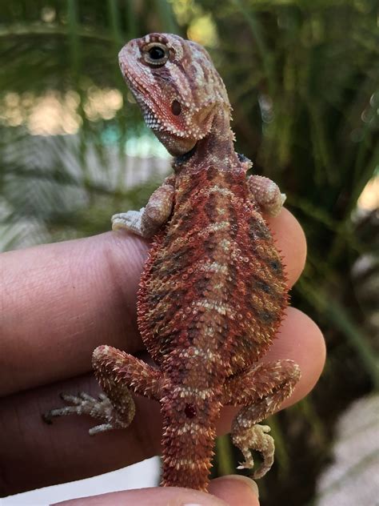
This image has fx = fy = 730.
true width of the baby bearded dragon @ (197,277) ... 1.8 cm
